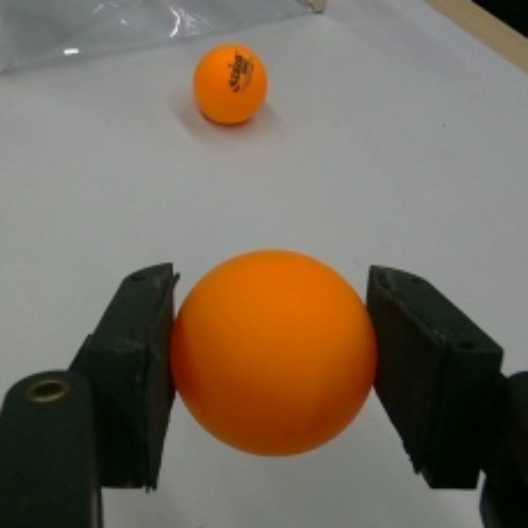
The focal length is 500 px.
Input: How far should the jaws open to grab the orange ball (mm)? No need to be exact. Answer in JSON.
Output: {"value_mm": 36}
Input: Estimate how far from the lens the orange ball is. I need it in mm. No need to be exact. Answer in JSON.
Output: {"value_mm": 79}
